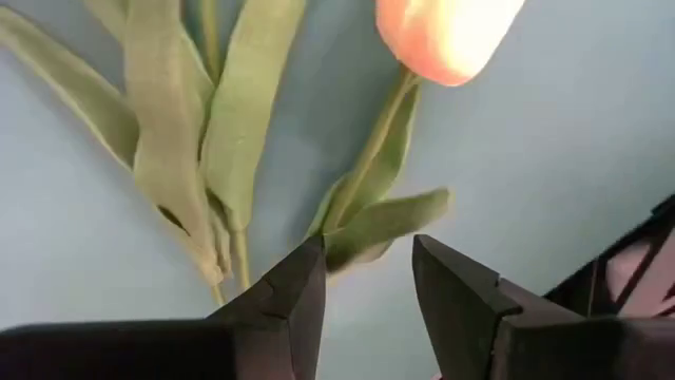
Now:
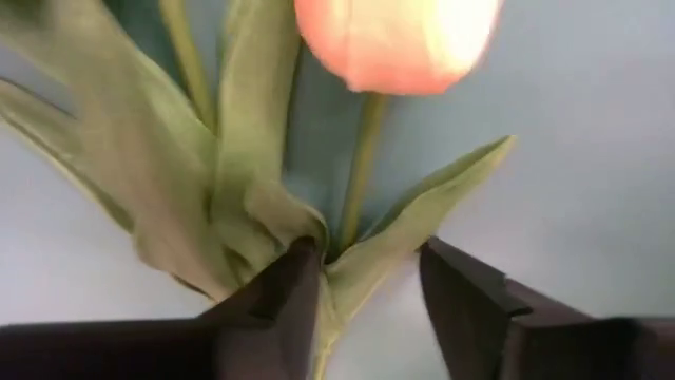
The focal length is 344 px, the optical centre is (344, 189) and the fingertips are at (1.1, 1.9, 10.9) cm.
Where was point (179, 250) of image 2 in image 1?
[173, 180]
